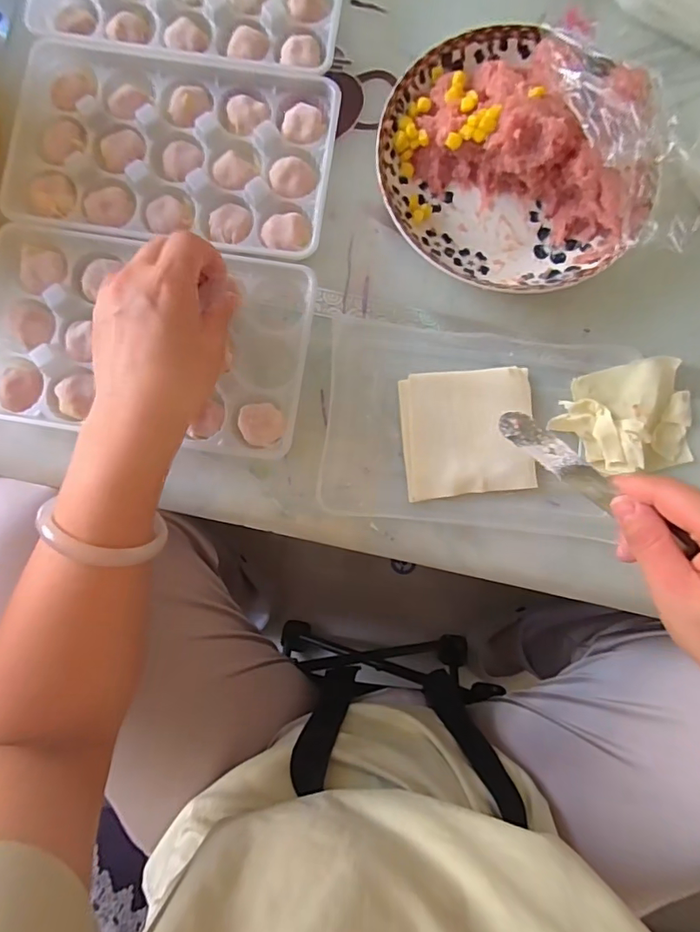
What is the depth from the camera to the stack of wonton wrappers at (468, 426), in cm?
35.2
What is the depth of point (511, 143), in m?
0.315
